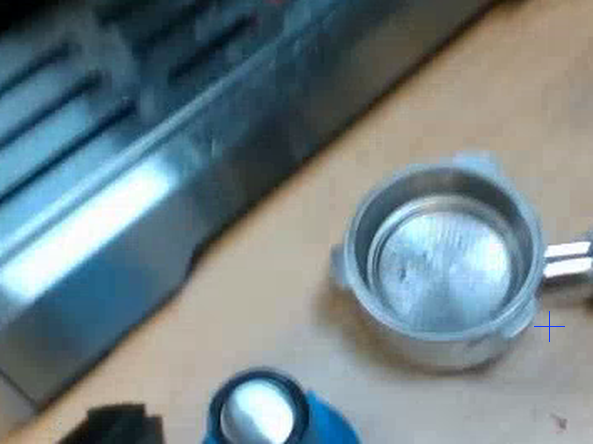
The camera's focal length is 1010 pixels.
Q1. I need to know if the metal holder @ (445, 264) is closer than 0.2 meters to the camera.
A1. no

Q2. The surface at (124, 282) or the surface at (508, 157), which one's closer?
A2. surface at (124, 282)

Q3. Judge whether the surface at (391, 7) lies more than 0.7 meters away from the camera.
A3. no

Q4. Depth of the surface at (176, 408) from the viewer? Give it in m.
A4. 0.318

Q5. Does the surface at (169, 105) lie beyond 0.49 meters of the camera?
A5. no

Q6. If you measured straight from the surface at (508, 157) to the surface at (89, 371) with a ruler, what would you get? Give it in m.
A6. 0.159

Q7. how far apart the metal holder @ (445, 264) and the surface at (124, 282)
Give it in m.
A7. 0.097

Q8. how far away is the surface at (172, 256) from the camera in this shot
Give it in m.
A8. 0.312

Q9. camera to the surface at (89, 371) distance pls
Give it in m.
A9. 0.326

